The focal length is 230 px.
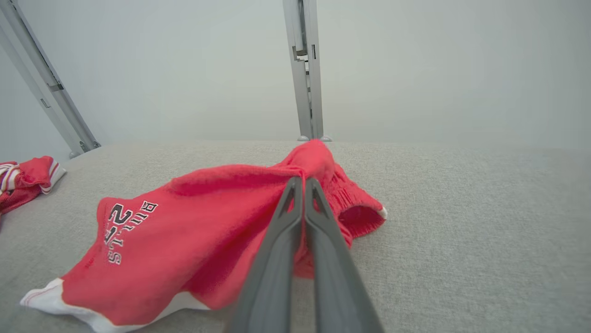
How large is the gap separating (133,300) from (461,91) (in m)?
0.699

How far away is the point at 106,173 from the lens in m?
0.399

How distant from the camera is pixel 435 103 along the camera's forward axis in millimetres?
575

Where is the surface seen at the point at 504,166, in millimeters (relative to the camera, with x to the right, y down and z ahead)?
(272, 1, 289)

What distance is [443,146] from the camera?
0.352 m

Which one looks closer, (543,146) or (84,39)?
(543,146)

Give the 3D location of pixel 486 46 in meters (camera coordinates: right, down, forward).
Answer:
(0.420, -0.262, 0.483)

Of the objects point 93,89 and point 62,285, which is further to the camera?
point 93,89

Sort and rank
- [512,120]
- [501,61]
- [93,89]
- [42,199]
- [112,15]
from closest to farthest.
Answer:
1. [42,199]
2. [501,61]
3. [512,120]
4. [112,15]
5. [93,89]

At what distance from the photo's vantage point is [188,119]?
803 millimetres

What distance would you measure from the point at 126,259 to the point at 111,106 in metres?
0.960

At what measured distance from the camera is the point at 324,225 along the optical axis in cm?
7.6

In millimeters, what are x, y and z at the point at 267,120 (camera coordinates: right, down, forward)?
(-88, -142, 731)

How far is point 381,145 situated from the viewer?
0.381m

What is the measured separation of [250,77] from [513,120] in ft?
2.291

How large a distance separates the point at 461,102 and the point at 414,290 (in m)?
0.561

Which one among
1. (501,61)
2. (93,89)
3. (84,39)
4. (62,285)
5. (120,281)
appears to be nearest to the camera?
(120,281)

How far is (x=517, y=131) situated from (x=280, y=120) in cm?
62.9

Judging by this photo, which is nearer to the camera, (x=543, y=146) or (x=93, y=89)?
(x=543, y=146)

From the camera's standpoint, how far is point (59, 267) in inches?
9.23

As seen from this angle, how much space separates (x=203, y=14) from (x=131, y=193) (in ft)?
1.728

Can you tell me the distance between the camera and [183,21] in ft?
2.056

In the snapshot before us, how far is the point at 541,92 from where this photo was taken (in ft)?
1.630
